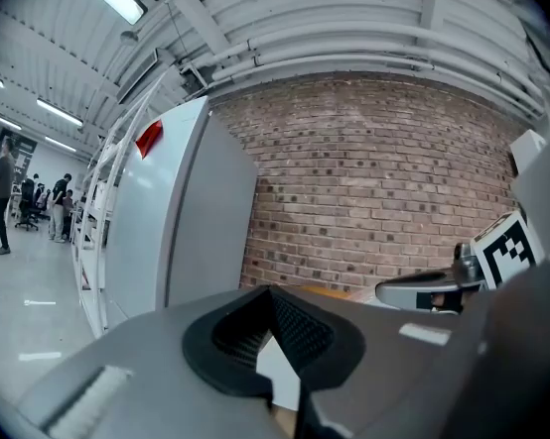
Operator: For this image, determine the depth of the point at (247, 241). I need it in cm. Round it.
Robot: Around 93 centimetres.
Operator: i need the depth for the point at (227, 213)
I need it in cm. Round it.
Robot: Around 66 centimetres.
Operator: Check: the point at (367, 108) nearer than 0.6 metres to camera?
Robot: No.
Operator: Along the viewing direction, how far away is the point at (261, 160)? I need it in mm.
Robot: Around 1001 millimetres.
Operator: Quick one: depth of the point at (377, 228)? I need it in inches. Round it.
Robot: Around 28 inches.
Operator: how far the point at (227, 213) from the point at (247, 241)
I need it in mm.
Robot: Around 324 millimetres.
